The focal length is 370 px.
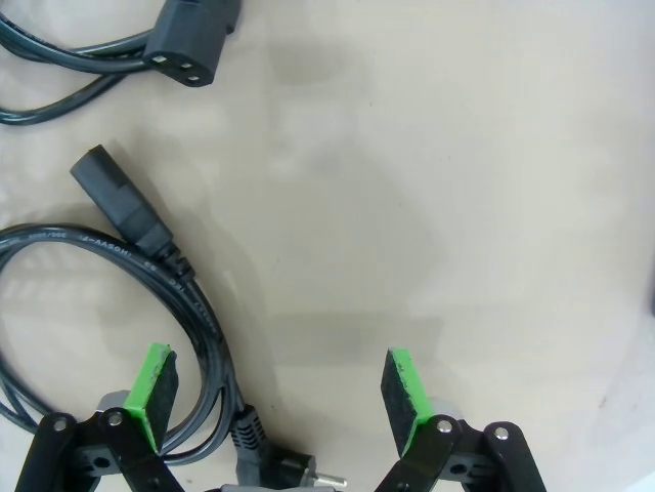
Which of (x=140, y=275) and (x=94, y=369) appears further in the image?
(x=94, y=369)

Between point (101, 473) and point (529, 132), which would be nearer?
point (101, 473)

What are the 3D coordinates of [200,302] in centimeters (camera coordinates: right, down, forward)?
(-4.8, 1.8, 13.3)

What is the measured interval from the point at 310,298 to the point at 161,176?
0.077 metres

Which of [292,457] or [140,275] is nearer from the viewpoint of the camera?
[140,275]

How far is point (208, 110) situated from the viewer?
0.126 metres

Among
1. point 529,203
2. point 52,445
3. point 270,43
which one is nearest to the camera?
point 52,445

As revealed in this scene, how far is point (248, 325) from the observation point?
154 mm

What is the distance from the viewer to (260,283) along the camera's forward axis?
149 millimetres

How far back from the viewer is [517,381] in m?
0.181

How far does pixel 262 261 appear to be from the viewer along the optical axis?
146 mm

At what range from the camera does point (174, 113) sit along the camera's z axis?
0.125 metres

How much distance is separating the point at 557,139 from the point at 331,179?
105 millimetres

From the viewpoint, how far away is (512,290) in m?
0.162

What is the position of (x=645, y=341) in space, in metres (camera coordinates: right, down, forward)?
(0.226, 0.062, 0.190)

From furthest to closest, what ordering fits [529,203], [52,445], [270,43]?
[529,203], [270,43], [52,445]

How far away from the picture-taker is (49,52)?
0.095 m

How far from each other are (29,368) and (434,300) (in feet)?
0.712

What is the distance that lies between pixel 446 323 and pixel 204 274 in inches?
4.28

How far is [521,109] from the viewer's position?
135 mm

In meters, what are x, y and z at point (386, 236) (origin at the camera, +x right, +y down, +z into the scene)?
(0.023, -0.007, 0.147)

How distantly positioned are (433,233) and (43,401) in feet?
0.751

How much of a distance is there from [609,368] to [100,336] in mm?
301
